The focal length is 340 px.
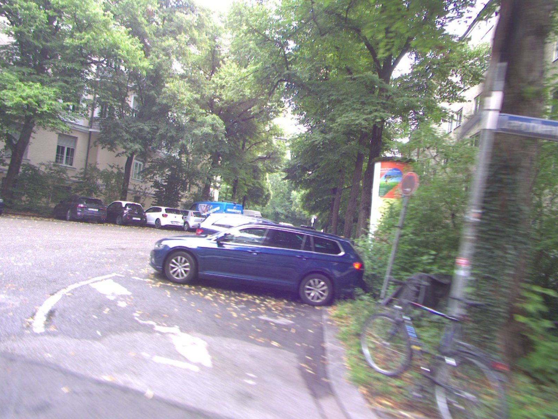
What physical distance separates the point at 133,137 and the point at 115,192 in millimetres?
8819

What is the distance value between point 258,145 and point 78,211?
32202 mm

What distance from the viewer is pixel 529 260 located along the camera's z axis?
12.3 ft

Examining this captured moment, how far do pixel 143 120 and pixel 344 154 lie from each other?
44.3ft

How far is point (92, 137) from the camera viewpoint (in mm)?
28172

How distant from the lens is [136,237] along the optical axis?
1402 cm

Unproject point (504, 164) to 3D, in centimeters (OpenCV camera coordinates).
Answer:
(245, -46, 375)

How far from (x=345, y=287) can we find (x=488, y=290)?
333cm

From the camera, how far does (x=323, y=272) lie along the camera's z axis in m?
7.11

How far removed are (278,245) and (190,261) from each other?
1.82 meters

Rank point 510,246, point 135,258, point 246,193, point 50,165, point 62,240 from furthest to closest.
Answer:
point 246,193, point 50,165, point 62,240, point 135,258, point 510,246

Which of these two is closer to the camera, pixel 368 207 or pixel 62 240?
pixel 62 240

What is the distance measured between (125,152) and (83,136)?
19.9 feet

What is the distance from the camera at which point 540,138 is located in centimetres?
319

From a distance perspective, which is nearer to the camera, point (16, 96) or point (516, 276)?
point (516, 276)

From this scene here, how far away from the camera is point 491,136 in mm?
3257

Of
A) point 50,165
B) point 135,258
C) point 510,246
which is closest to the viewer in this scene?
point 510,246

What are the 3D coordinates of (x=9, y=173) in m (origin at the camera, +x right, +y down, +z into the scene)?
(-15.42, -1.98, 19.66)

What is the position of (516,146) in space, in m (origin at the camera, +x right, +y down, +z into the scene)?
(2.57, -0.66, 3.76)

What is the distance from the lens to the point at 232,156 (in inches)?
1262

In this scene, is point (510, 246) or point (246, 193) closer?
point (510, 246)

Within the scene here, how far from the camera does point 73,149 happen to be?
27.8 m

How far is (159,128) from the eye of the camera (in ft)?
72.0
